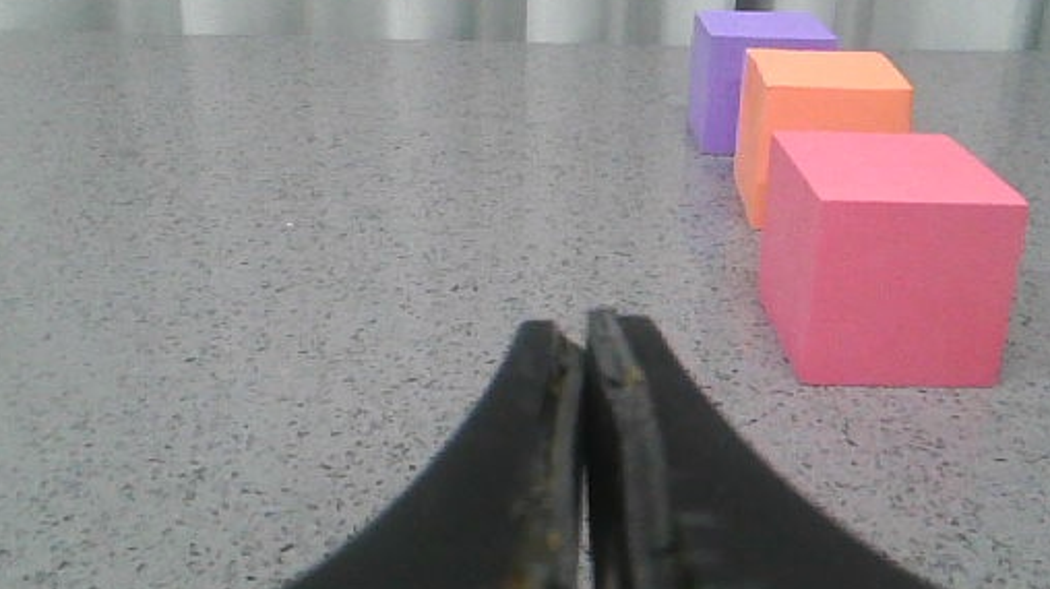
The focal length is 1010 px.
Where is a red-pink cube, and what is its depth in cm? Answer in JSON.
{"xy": [893, 236], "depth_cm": 28.9}
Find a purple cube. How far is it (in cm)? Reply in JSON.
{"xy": [724, 34], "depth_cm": 48.2}
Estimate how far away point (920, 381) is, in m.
0.306
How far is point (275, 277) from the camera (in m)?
0.358
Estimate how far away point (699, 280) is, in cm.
36.8
